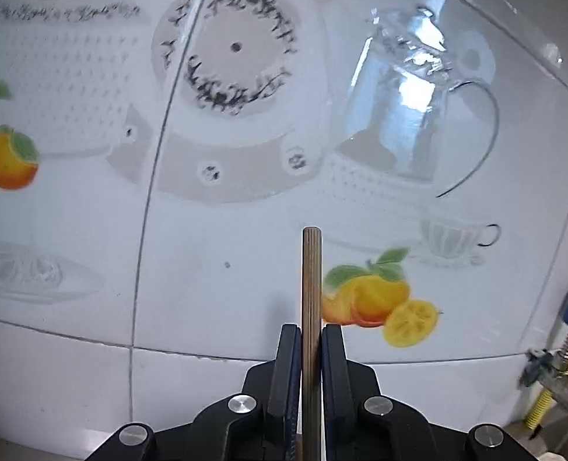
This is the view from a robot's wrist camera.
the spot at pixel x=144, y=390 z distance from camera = 19.1 centimeters
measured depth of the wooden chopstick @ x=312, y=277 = 13.7 centimeters
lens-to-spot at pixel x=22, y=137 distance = 13.7 centimeters
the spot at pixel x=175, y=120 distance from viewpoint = 15.7 centimeters
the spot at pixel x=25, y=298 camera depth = 15.7 centimeters
